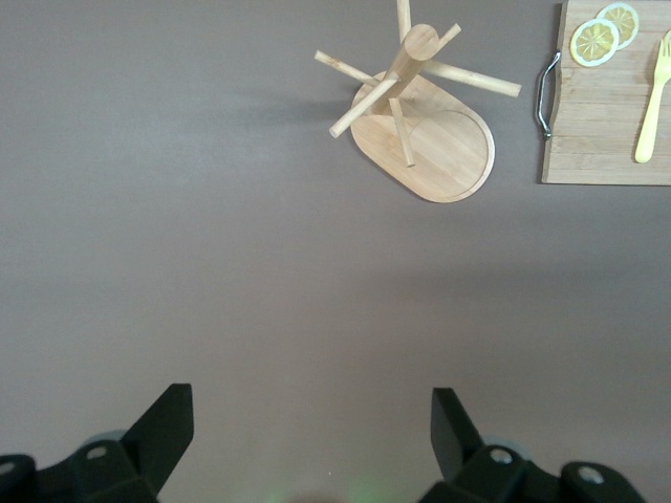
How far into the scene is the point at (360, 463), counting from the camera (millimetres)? 682 mm
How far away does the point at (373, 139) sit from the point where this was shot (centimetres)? 56.7 cm
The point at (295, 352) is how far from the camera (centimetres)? 64.0 cm
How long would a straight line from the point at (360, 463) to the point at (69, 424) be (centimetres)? 48.4 cm
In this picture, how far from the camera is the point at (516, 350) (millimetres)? 644 mm
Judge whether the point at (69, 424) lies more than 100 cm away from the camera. No
